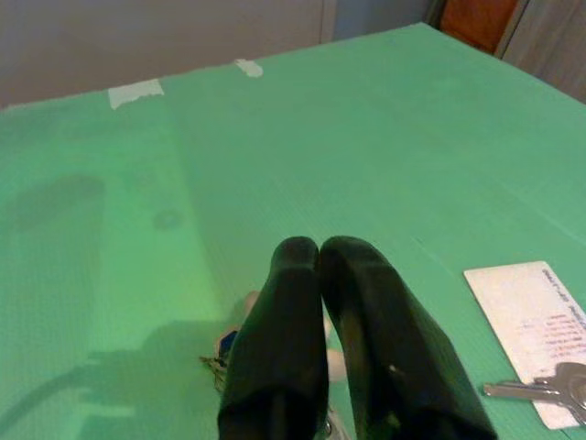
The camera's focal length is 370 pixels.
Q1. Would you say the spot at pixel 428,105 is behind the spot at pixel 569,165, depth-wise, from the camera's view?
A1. yes

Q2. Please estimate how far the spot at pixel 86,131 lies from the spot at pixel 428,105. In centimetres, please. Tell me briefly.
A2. Around 26.4 centimetres, point to point.

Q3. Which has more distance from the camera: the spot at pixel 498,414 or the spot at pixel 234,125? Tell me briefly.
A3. The more distant is the spot at pixel 234,125.

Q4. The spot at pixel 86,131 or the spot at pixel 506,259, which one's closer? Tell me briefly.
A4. Closer: the spot at pixel 506,259

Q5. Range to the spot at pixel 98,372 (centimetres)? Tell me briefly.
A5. I'd estimate 15.7 centimetres.

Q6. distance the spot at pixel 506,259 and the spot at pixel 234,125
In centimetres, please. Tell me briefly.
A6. About 20.0 centimetres, straight-line.

